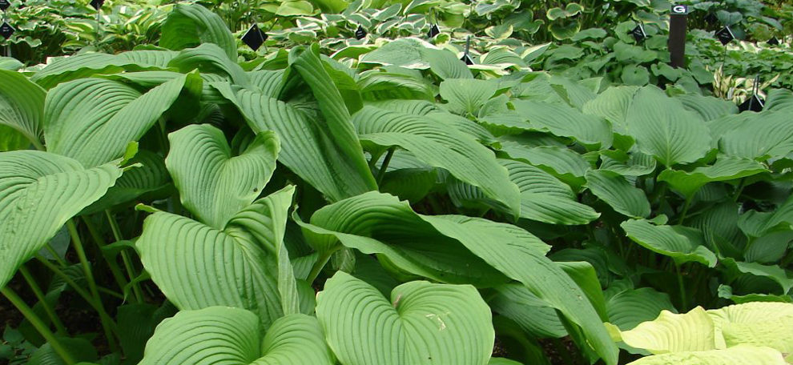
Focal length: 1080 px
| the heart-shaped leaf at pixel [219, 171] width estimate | 20.2 centimetres. |
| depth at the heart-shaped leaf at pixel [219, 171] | 215.3 centimetres. |
